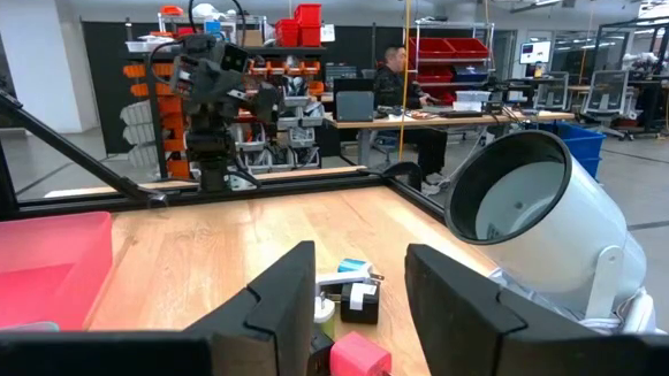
1. How far is the spot at (x=347, y=97) from me, looking through this camera (meters)? A rough figure will do.
About 2.3 m.
2. depth from camera for the spot at (x=39, y=43)
Use meters. A rough figure will do.
About 4.0 m.
3. Could you tell me how far apart the spot at (x=347, y=97) and the spot at (x=154, y=9) really are (meters)? A rough figure will do.
About 3.1 m.
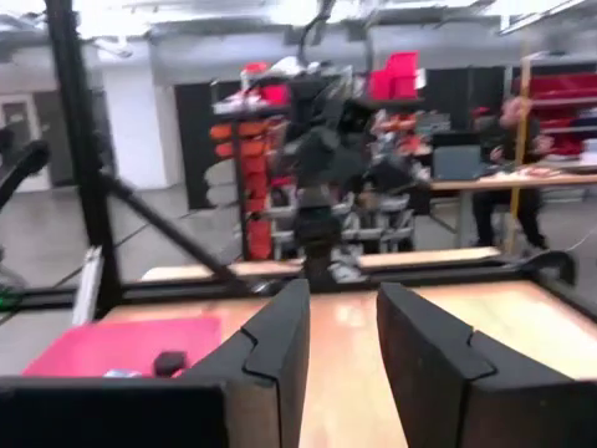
4. How far is the spot at (x=35, y=49) from me, looking through this camera (meters)? A rough figure will do.
About 4.3 m.
5. depth from camera for the spot at (x=212, y=46)
Use meters. A rough figure will do.
About 4.5 m.
6. Could you tell me how far apart the spot at (x=36, y=370) and the spot at (x=212, y=46) really are (meters)? A rough figure will do.
About 4.7 m.
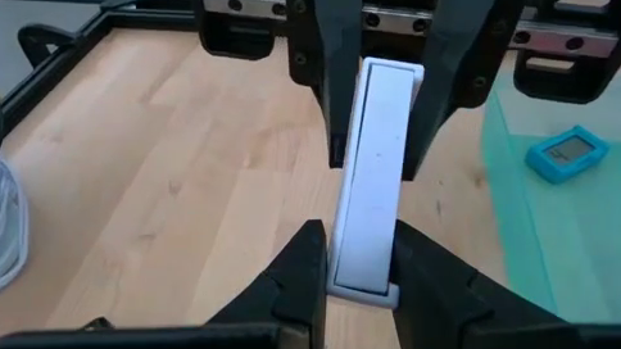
7. How far is the spot at (x=123, y=64) from me, looking through this camera (meters)? A rough figure will do.
About 0.5 m.
8. depth from camera for the spot at (x=604, y=230)
Use meters. A rough figure will do.
About 0.3 m.
9. Could you tell me how far apart the spot at (x=220, y=230) and the spot at (x=475, y=199) really are (meters)? A rough figure will do.
About 0.2 m.
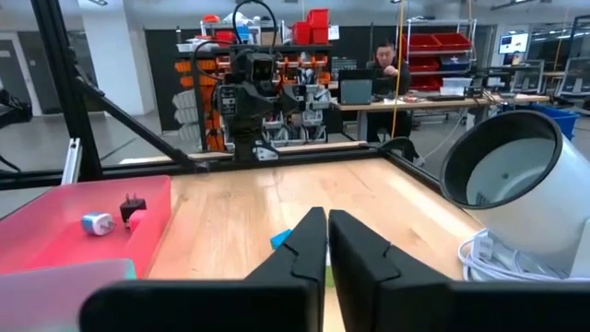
10. How far is the spot at (x=547, y=16) from me, looking through this camera (meters)? A rough figure will do.
About 4.5 m.
11. depth from camera for the spot at (x=504, y=57)
Use meters. A rough figure will do.
About 4.5 m.
12. Could you tell me how far apart the spot at (x=494, y=138) and the spot at (x=28, y=291) really are (meters)? A rough figure will do.
About 0.5 m.
